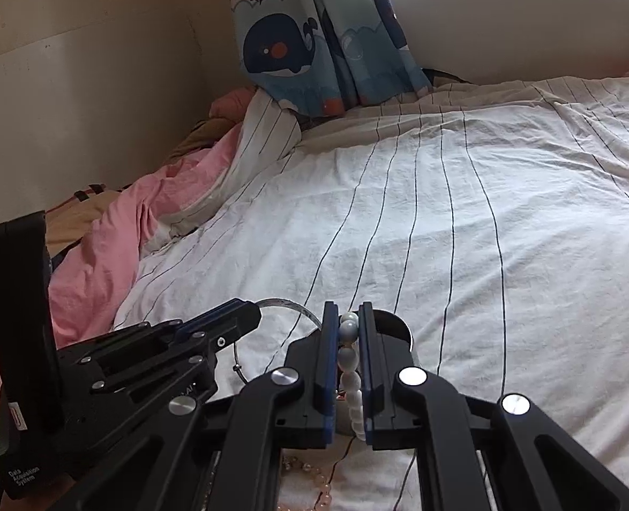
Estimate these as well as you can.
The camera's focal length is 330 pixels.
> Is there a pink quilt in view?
yep
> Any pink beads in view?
yep
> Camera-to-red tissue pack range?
not in the image
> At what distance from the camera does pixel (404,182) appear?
55.5 centimeters
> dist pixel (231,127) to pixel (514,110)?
75.2 centimeters
